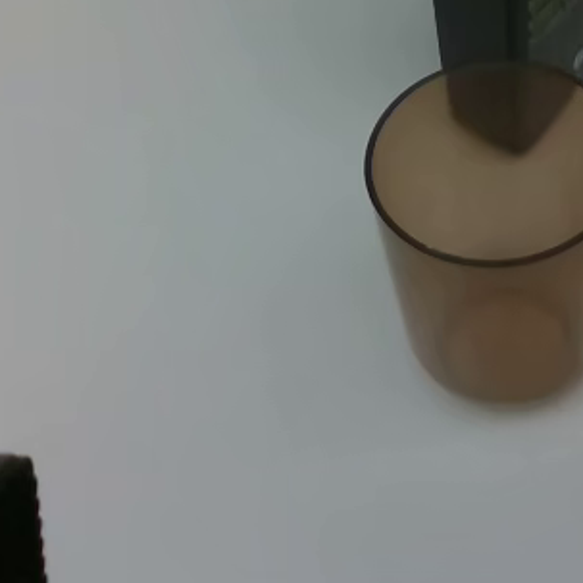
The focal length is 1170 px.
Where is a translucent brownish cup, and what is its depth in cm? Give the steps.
Pixel: (495, 162)
Endpoints: (465, 394), (511, 65)
Span in the image = sqrt((511 - 465)**2 + (394 - 65)**2) = 332 px
Actual span ~ 10.5 cm
Distance = focal length * actual span / span in the image = 1170 * 10.5 / 332 = 37.0 cm
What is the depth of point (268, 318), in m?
0.412
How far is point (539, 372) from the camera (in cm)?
35.5
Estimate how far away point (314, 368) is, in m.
0.397
